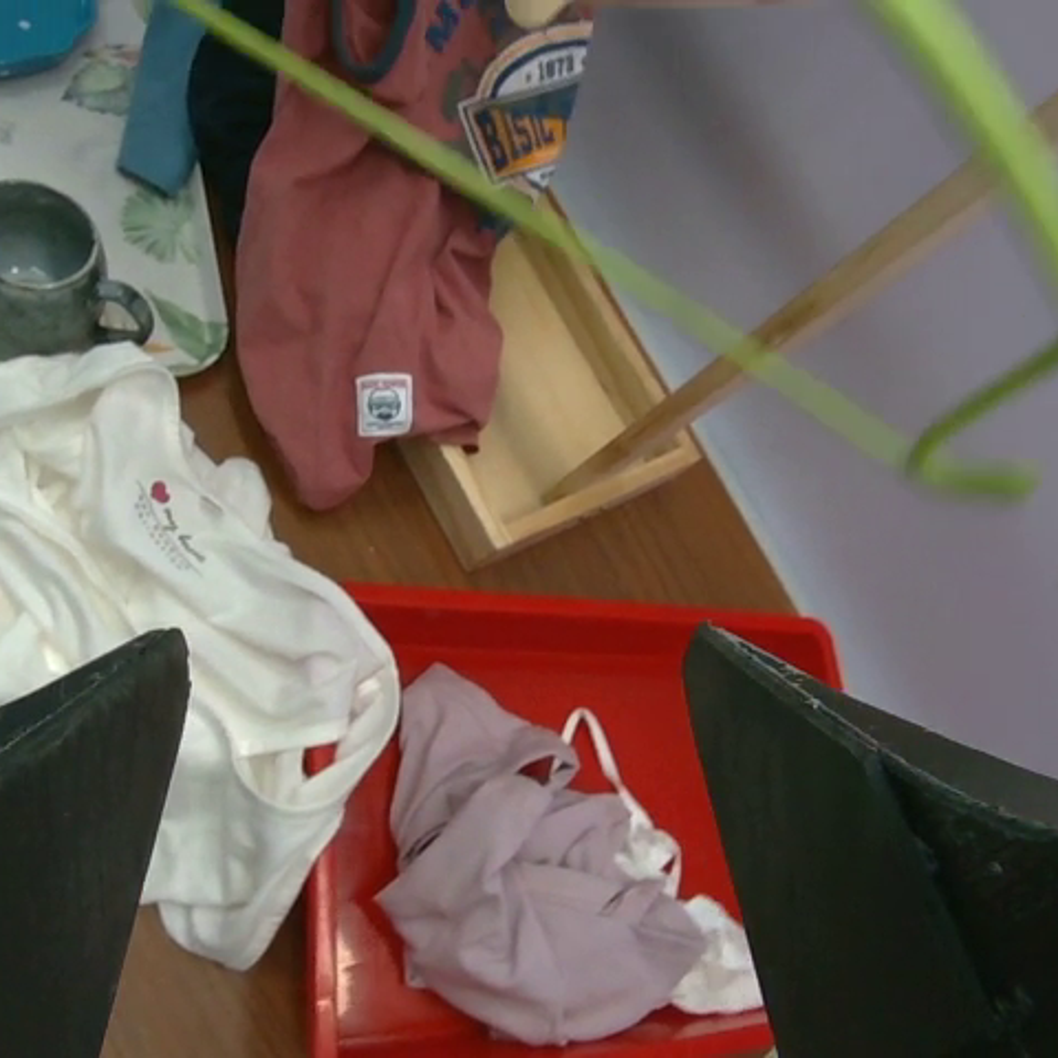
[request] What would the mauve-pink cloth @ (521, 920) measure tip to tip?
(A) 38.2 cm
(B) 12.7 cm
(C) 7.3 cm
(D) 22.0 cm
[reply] (D) 22.0 cm
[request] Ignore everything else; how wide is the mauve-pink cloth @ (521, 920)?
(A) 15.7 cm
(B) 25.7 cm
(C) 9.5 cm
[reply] (A) 15.7 cm
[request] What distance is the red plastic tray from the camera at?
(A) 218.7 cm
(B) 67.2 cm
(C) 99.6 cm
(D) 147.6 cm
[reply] (B) 67.2 cm
